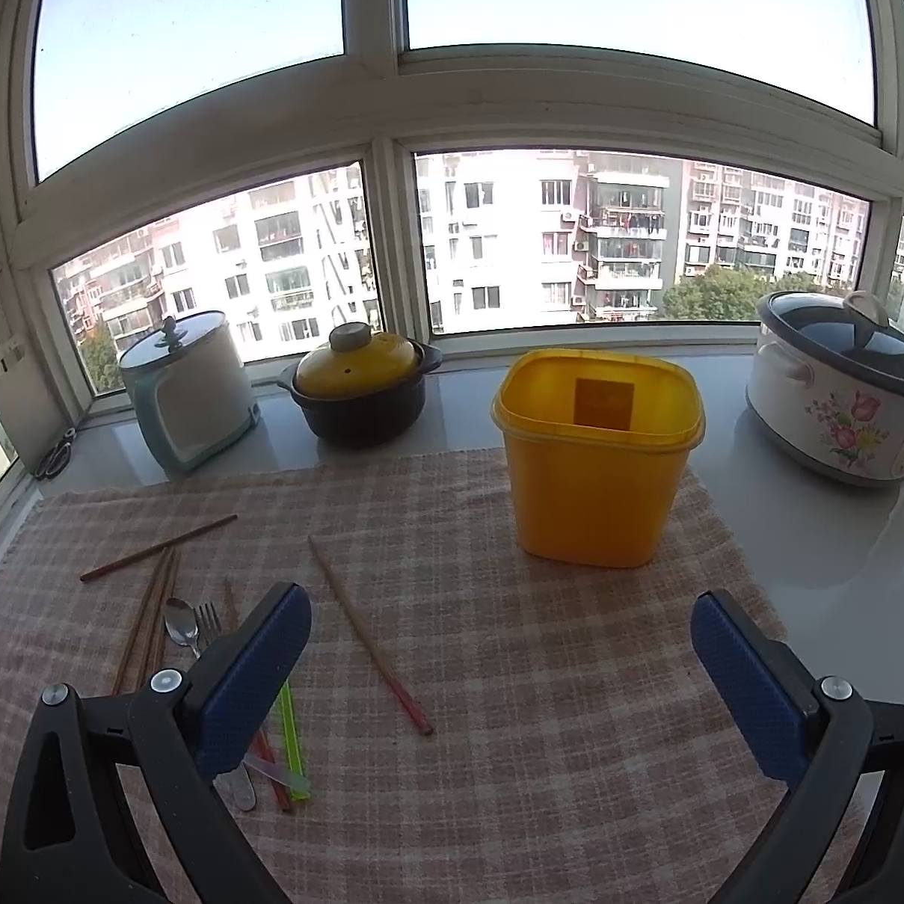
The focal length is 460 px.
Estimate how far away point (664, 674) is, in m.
0.281
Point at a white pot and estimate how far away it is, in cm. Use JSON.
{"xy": [191, 392], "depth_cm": 45.1}
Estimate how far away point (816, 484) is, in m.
0.419
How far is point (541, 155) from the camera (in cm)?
53.3
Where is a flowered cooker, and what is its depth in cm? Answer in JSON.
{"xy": [845, 396], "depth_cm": 35.2}
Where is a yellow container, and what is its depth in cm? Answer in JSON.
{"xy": [594, 463], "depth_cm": 28.7}
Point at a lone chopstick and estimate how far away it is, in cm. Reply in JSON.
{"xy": [368, 639], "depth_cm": 31.2}
